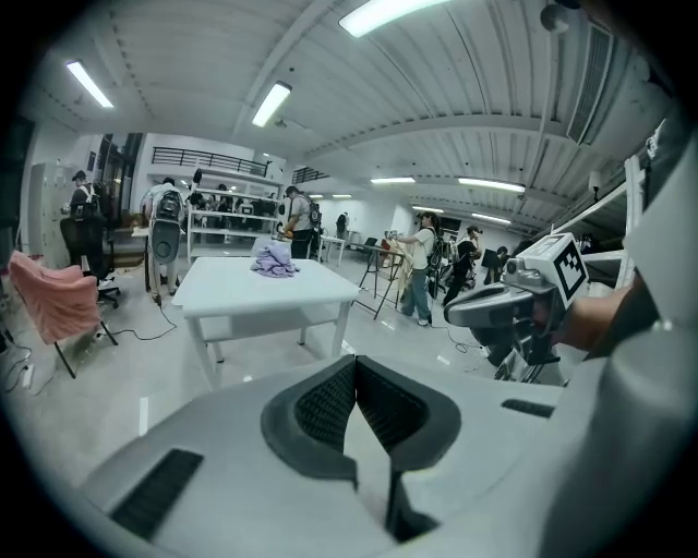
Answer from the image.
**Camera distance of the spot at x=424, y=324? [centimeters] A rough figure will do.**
232 cm

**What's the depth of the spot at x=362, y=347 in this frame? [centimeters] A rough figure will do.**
164 cm

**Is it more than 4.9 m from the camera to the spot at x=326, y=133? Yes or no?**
no

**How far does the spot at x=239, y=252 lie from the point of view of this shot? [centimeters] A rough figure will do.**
323 cm

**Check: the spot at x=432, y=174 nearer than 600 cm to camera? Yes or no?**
yes

